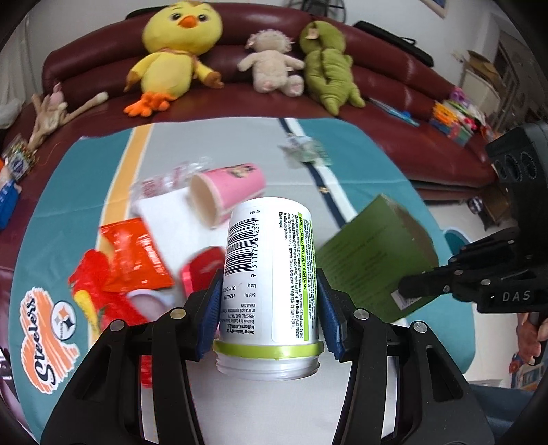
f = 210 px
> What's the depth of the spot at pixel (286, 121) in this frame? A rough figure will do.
48 centimetres
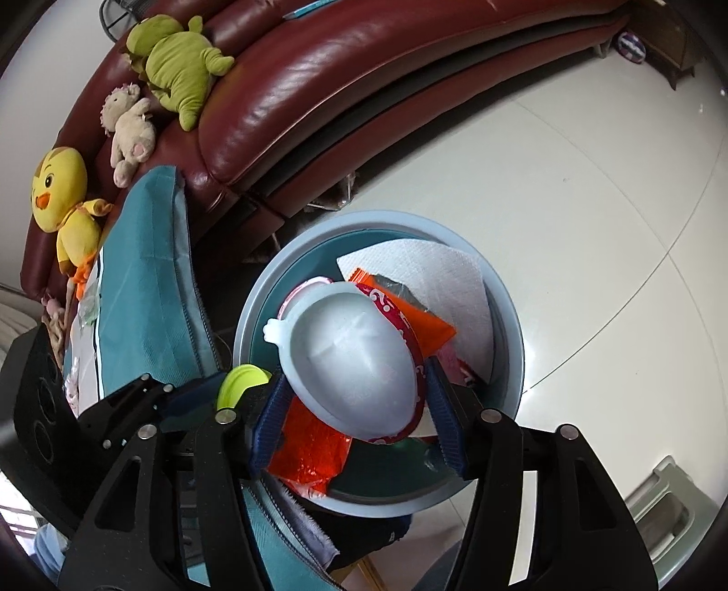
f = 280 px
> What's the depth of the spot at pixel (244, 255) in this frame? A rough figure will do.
73 centimetres
